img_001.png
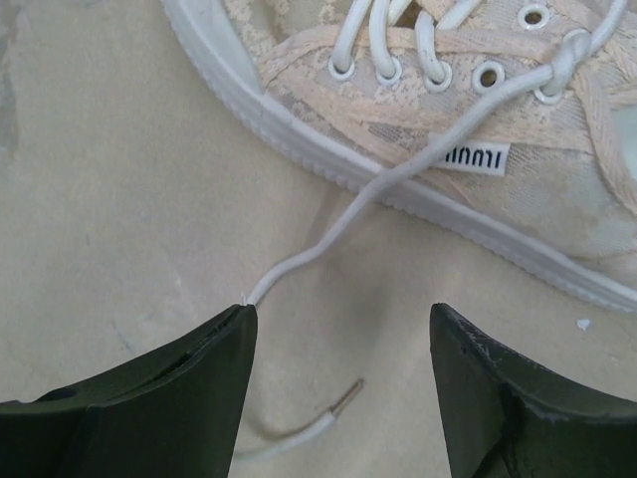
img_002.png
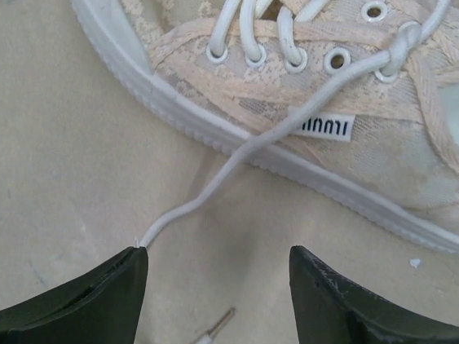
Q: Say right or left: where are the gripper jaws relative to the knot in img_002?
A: Left.
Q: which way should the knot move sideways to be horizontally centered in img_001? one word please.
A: Left.
